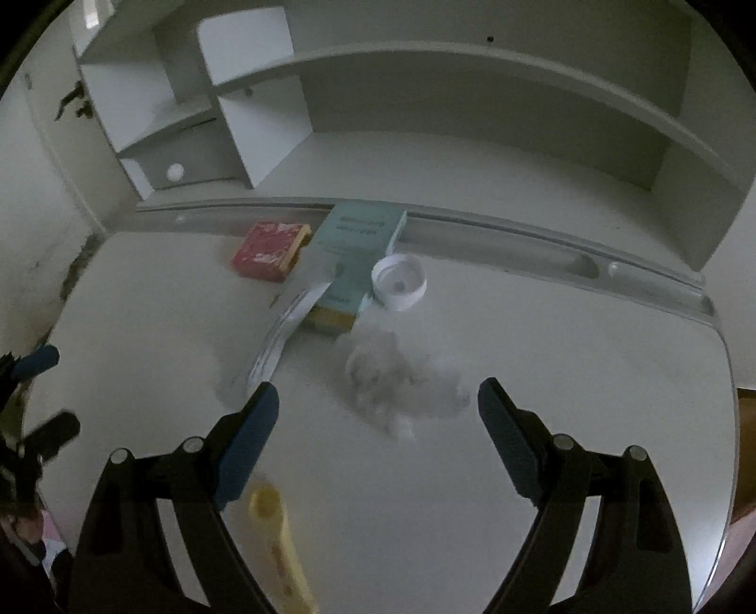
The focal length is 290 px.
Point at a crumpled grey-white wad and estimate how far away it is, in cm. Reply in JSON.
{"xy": [397, 378], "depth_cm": 14.2}
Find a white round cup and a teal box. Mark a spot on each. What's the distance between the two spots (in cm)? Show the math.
White round cup: pixel (399, 282), depth ≈ 16.0 cm
Teal box: pixel (358, 255), depth ≈ 17.3 cm
Offset in the image plane ≈ 2.9 cm
Depth offset = 17.3 − 16.0 = 1.3 cm
Distance = √(offset in the image plane² + depth offset²) = √(2.9² + 1.3²) = 3.2 cm
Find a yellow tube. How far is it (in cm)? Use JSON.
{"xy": [279, 542], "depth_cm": 9.3}
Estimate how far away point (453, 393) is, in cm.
13.4
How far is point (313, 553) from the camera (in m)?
0.095
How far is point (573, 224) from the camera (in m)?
0.192
